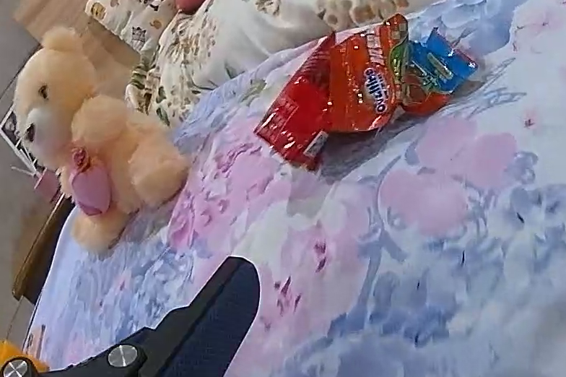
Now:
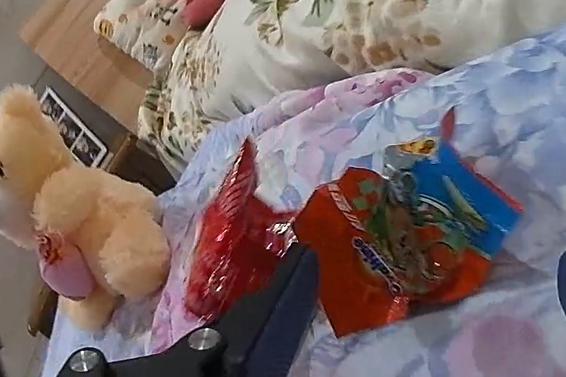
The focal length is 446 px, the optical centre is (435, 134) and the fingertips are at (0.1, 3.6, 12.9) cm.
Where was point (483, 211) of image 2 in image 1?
[450, 68]
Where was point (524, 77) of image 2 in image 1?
[465, 8]
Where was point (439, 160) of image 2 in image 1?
[422, 42]
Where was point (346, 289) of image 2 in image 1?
[344, 110]
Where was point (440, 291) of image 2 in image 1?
[414, 108]
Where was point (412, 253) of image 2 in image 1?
[395, 87]
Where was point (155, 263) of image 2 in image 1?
[178, 167]
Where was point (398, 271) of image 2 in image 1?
[387, 99]
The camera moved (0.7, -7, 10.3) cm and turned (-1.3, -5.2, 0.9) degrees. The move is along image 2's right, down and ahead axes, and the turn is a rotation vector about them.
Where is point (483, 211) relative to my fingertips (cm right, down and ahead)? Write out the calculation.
Same point in image 1: (450, 68)
Lens distortion: small
Without the rotation = (450, 68) rotated by (1.3, 5.2, -0.9) degrees = (490, 57)
Shift in y = 57 - 211 = -154 px
Pixels from centre = 57 - 134 = -77 px
Depth = (focal length * move down - pixels from centre * move ahead) / shift = (446 * (-7) - (-77) * 10.3) / (-154) = (-3122 - (-793.1)) / (-154) = -2328.9 / (-154) = 15.1 cm
Right of the camera = (x - centre x) * depth / focal length = (483 - 435) * 15.1 / 446 = 1.6 cm
Down from the camera = (y - centre y) * depth / focal length = (211 - 134) * 15.1 / 446 = 2.6 cm
Offset = (right, down, depth) - fingertips = (1.6, 2.6, 15.1) - (0.1, 3.6, 12.9) = (1.5, -1.0, 2.2) cm
Is that point where the fingertips would close? no
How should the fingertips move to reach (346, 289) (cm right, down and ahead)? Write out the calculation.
Same point in image 1: (344, 110)
Lens distortion: small
Without the rotation = (344, 110) rotated by (1.3, 5.2, -0.9) degrees = (385, 101)
Shift in y = 101 - 289 = -188 px
Pixels from centre = 101 - 134 = -33 px
Depth = (focal length * move down - pixels from centre * move ahead) / shift = (446 * (-7) - (-33) * 10.3) / (-188) = (-3122 - (-339.9)) / (-188) = -2782.1 / (-188) = 14.8 cm
Right of the camera ~ -3.1 cm
Down from the camera ~ 5.4 cm
Offset = (right, down, depth) - fingertips = (-3.1, 5.4, 14.8) - (0.1, 3.6, 12.9) = (-3.2, 1.8, 1.9) cm
Is that point where the fingertips would close? no
